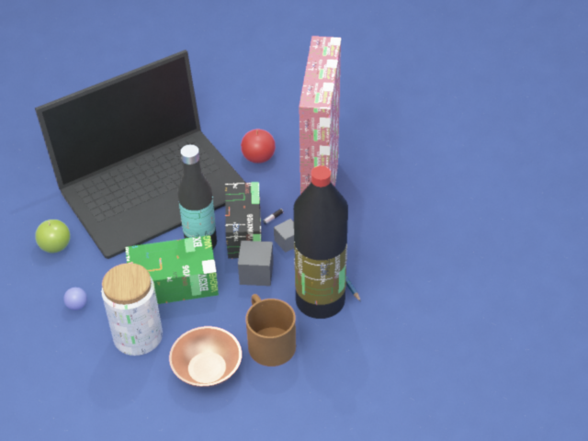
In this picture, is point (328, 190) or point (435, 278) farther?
point (435, 278)

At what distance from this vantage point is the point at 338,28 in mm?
2310

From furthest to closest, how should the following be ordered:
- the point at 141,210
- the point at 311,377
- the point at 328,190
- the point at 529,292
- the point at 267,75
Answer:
the point at 267,75, the point at 141,210, the point at 529,292, the point at 311,377, the point at 328,190

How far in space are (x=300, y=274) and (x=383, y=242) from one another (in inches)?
9.67

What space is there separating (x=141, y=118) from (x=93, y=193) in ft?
0.57

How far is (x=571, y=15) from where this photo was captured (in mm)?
2332

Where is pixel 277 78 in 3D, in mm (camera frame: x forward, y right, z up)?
(2190, -37, 310)

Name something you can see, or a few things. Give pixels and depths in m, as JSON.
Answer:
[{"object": "box", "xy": [178, 267], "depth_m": 1.735}, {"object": "cube", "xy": [285, 235], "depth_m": 1.821}]

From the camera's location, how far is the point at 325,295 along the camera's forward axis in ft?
5.55

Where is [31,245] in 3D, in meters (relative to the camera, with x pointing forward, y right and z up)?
(1.865, -0.489, -0.047)

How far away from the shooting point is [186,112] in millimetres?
2014

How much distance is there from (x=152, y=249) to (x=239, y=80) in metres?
0.57

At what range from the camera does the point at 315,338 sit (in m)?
1.71

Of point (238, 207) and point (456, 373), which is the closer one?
point (456, 373)

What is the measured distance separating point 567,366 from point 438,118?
0.65 m

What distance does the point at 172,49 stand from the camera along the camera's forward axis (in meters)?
2.27

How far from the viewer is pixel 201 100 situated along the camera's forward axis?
7.030 ft

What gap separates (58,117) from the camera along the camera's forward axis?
1.85 metres
